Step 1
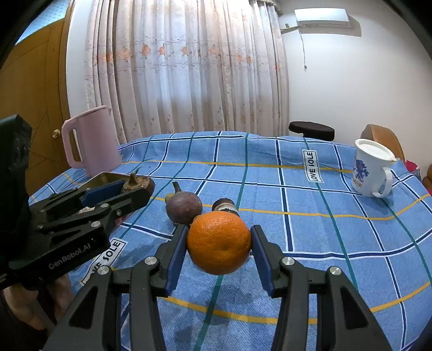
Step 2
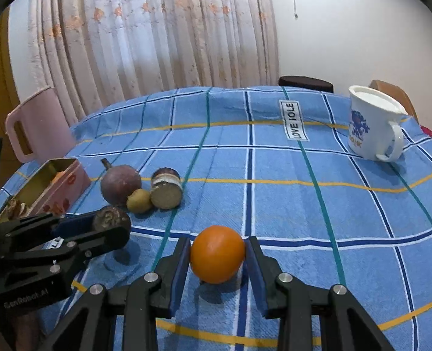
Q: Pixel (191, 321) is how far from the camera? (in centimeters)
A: 9.8 centimetres
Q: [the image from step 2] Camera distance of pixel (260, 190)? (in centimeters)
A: 19.3 centimetres
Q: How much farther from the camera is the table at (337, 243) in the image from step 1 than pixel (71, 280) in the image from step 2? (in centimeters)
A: 9.4 centimetres
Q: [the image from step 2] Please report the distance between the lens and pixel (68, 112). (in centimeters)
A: 76.5 centimetres
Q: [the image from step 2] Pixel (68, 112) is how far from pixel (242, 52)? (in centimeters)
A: 166.7 centimetres
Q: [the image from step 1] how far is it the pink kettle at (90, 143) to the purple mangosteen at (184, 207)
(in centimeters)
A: 41.9 centimetres
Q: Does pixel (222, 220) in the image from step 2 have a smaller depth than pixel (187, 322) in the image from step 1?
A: no
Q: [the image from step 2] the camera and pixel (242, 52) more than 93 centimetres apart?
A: yes
